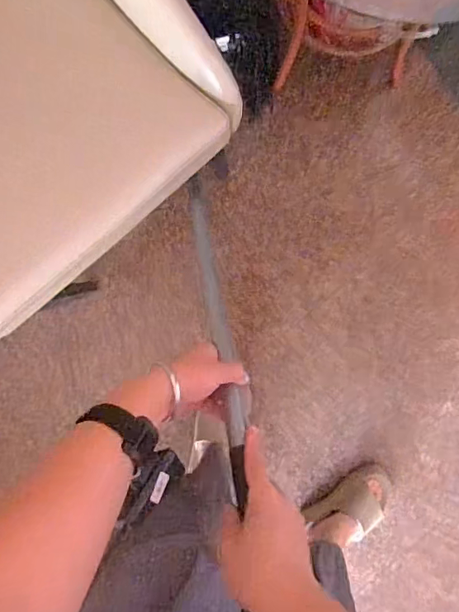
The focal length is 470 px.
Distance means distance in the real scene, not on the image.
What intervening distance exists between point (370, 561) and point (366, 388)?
0.41 metres

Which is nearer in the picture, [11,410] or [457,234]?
[457,234]

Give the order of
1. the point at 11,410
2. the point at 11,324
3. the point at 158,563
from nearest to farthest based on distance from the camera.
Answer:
the point at 158,563 → the point at 11,324 → the point at 11,410

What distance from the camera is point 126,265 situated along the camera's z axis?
111.2 centimetres

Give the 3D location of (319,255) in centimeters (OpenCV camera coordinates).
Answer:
(21.5, -12.2, 108.1)

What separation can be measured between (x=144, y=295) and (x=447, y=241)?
2.365ft

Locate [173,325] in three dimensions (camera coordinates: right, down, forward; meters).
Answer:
(-0.125, 0.039, 1.130)

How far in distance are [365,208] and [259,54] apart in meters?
0.42

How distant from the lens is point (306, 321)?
109.3cm

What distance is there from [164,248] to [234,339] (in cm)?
26.6

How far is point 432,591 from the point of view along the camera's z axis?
115.2cm

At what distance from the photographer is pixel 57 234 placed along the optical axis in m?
0.71

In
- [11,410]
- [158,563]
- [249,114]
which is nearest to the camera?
[158,563]

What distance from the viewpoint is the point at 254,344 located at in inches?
43.79

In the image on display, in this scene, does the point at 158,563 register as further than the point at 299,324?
No

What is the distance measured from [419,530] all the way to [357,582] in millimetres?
192

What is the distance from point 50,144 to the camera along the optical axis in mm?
704

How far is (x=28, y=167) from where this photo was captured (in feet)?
2.34

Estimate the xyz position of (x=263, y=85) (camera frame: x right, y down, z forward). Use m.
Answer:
(0.079, -0.505, 1.018)

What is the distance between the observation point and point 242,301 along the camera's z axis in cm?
111.4

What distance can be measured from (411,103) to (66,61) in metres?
0.74

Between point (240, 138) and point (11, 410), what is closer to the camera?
point (240, 138)

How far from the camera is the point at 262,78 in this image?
1012 millimetres
